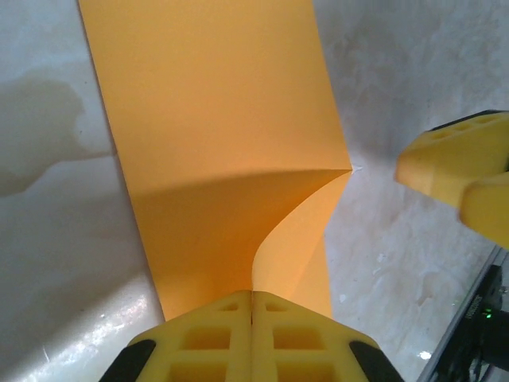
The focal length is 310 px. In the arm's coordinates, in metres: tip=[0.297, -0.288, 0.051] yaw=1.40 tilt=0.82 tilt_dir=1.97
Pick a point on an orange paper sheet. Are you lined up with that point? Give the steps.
Orange paper sheet: pixel (216, 91)
Going straight down, the gripper lands at: (192, 280)
Offset right in the image: about 0.011 m
Offset up in the image: about 0.073 m
Image right, in the arm's axes = (cos(yaw), sin(yaw)) = (cos(1.40), sin(1.40)) = (0.170, 0.985)
Image up, in the arm's axes = (-sin(yaw), cos(yaw)) = (-0.985, 0.170)
Move = offset right * image right + offset up * image up = 0.011 * (0.170, 0.985) + 0.073 * (-0.985, 0.170) = (-0.070, 0.023) m
New position = tip + move = (0.297, -0.288) + (-0.070, 0.023) = (0.227, -0.265) m
Length of the move = sqrt((-0.070)^2 + 0.023^2) = 0.074 m
Lined up (within 0.02 m)? 0.074 >= 0.02, so no
